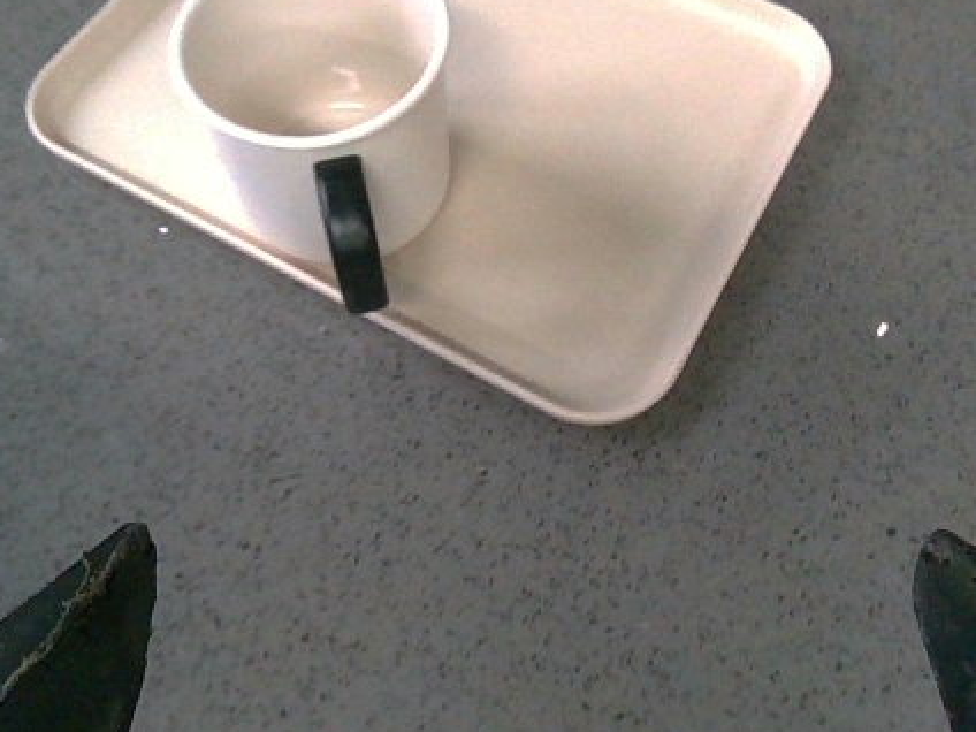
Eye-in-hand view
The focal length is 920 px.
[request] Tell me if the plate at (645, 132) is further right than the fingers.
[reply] yes
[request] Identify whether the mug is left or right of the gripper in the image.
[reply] left
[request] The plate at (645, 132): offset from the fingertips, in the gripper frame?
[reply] right 7.0 cm; down 4.7 cm; forward 31.3 cm
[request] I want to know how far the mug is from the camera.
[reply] approx. 37.9 cm
